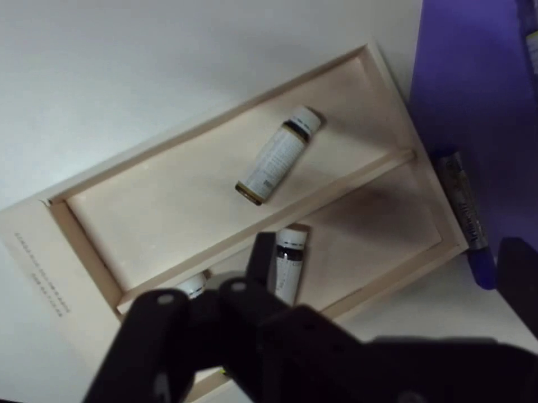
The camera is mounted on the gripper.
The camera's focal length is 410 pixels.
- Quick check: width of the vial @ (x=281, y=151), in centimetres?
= 2.4
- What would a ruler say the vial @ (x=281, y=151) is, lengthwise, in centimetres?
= 7.9
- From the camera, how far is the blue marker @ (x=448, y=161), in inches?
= 12.6
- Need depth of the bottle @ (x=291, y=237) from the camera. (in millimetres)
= 315
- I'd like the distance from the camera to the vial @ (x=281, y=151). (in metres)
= 0.292
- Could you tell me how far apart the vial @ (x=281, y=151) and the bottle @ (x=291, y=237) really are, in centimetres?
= 6.7
